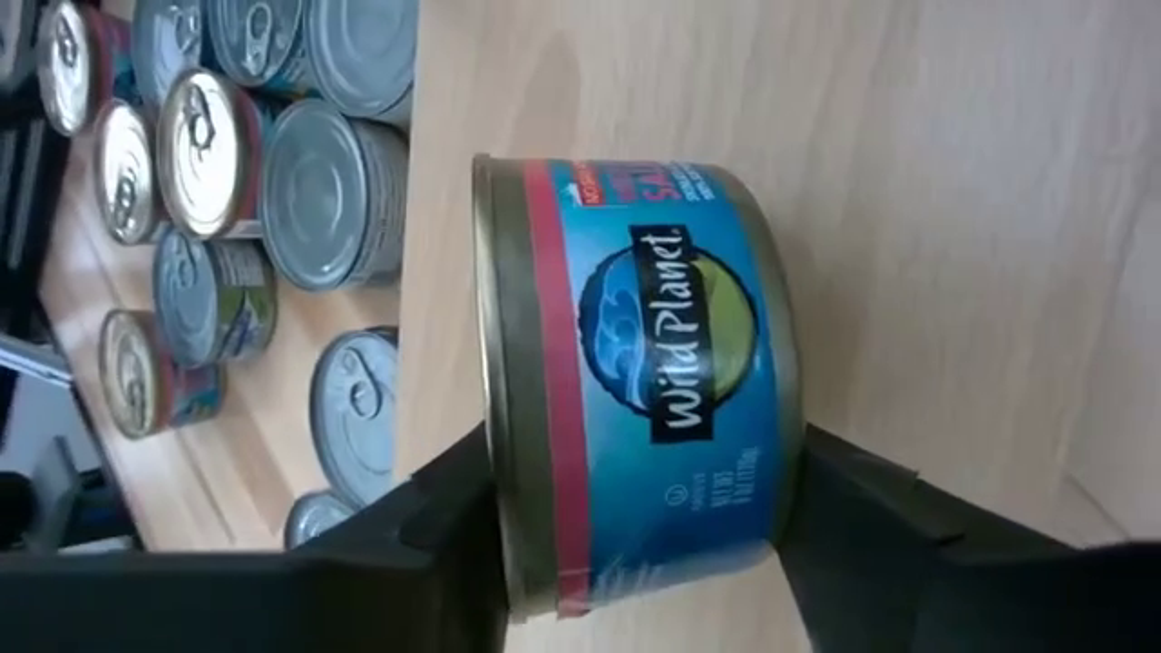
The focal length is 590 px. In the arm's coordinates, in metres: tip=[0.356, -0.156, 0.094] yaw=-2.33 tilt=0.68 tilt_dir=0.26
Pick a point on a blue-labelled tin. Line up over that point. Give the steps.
Blue-labelled tin: pixel (635, 383)
Spot straight below the gripper: (646, 430)
Error right in the image ≈ 0.012 m
Error up in the image ≈ 0.012 m
Image right, in the arm's axes = (cos(yaw), sin(yaw)) = (cos(-2.33), sin(-2.33)) = (-0.688, -0.725)
Image up, in the arm's axes = (-sin(yaw), cos(yaw)) = (0.725, -0.688)
Move = error right * image right + error up * image up = 0.012 * (-0.688, -0.725) + 0.012 * (0.725, -0.688) = (0.000, -0.017) m
Target = tip + move = (0.356, -0.156) + (0.000, -0.017) = (0.356, -0.173) m
Distance to move = sqrt(0.000^2 + (-0.017)^2) = 0.017 m
Lined up already (within 0.02 m)? 0.017 < 0.02, so yes
